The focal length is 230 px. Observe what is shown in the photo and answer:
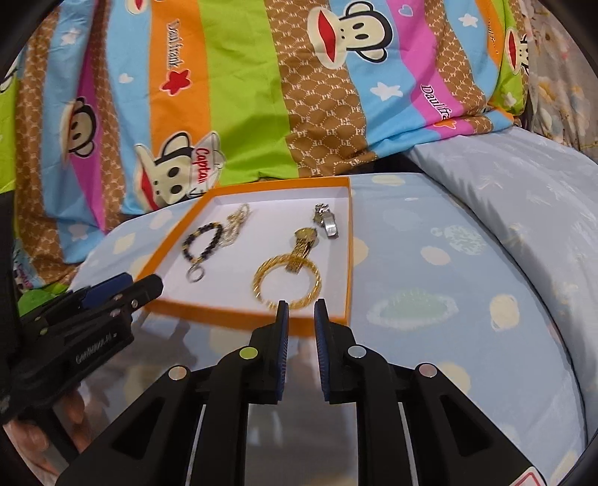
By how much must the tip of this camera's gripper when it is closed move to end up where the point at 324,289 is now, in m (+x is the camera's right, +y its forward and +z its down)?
(0.019, 0.065, -0.004)

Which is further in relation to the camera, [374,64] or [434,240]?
[374,64]

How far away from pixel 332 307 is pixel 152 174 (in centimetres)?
42.5

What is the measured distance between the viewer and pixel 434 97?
14.22 inches

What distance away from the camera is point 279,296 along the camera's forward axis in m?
0.197

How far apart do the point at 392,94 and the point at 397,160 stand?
0.465 feet

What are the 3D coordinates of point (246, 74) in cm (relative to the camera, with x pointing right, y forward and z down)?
(-10.7, 35.2, -35.1)

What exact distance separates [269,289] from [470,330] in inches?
6.88

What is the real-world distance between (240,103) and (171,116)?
5.80 inches

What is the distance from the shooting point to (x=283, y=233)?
0.263 metres

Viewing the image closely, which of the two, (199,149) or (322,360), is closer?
(322,360)

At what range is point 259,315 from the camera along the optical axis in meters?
0.150

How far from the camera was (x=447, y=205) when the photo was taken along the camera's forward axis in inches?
10.16

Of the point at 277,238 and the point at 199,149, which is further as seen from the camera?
the point at 199,149

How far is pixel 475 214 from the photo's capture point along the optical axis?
0.236 metres

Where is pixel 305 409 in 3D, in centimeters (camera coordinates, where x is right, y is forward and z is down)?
(0.3, 12.2, 10.0)

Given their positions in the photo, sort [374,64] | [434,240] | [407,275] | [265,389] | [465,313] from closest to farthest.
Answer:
[265,389] → [465,313] → [407,275] → [434,240] → [374,64]

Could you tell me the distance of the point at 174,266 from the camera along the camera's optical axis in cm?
24.9

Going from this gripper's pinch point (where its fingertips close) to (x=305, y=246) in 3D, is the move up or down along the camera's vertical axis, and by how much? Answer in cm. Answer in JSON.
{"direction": "up", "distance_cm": 4.1}

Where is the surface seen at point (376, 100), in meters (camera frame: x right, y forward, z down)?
(0.144, 0.355, -0.286)

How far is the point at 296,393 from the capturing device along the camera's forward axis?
13.1 cm

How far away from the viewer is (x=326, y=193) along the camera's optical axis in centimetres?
30.3

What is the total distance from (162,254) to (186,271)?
0.121ft

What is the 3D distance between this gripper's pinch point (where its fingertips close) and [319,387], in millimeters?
54

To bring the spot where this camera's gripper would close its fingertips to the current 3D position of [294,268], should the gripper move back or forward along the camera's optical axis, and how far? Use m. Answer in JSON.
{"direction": "forward", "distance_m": 0.087}

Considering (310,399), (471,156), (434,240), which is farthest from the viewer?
(471,156)

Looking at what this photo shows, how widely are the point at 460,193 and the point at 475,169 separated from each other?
0.060 metres
